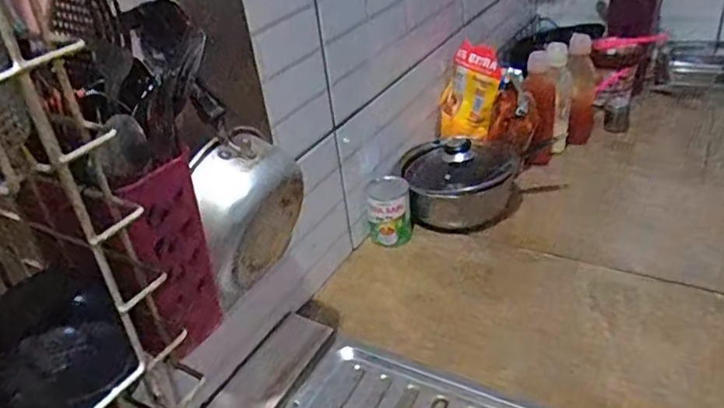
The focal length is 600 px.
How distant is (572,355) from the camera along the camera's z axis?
0.82m

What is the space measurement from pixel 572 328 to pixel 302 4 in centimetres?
59.3

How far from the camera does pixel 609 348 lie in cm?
82.5

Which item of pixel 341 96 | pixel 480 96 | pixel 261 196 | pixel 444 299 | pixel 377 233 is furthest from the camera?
pixel 341 96

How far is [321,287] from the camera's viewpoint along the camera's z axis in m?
0.98

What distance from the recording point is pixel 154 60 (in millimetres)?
403

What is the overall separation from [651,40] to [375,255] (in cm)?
98.0

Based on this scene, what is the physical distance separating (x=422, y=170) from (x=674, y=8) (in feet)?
3.11

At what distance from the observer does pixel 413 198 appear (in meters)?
1.06

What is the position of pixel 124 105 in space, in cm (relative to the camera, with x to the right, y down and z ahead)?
(-15.8, -6.5, 39.7)

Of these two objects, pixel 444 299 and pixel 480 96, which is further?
pixel 480 96

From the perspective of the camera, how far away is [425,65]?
120.5 centimetres

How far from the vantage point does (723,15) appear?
1543mm

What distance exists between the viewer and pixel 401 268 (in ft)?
3.21

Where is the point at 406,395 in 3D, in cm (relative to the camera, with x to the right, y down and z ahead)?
(5.9, 25.3, 78.9)

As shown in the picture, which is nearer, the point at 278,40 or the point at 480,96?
the point at 278,40

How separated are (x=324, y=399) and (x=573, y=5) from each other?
1.33 metres

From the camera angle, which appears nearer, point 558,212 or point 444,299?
point 444,299

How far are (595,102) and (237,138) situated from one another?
39.07 inches

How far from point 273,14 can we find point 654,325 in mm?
689

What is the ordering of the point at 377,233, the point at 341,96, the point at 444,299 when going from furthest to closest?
the point at 341,96 → the point at 377,233 → the point at 444,299

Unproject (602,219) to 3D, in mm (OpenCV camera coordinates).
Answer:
(427, 27, 1063)

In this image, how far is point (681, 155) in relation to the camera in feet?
4.04
